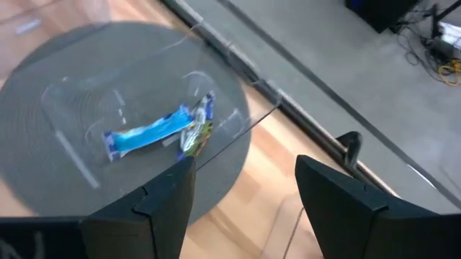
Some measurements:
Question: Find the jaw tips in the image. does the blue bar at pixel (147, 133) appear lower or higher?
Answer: Higher

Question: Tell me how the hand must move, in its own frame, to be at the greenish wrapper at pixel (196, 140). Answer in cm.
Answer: 6.1 cm left, 8.7 cm down, 23.0 cm forward

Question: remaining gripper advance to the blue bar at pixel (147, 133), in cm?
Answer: About 21.4 cm

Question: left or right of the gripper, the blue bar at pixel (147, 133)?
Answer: Left

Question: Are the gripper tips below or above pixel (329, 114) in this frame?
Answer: Below

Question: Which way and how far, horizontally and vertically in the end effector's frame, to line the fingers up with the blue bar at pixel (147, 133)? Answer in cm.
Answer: 12.8 cm left, 6.9 cm down

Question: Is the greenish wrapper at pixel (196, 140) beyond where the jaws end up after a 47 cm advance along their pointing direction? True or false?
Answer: False

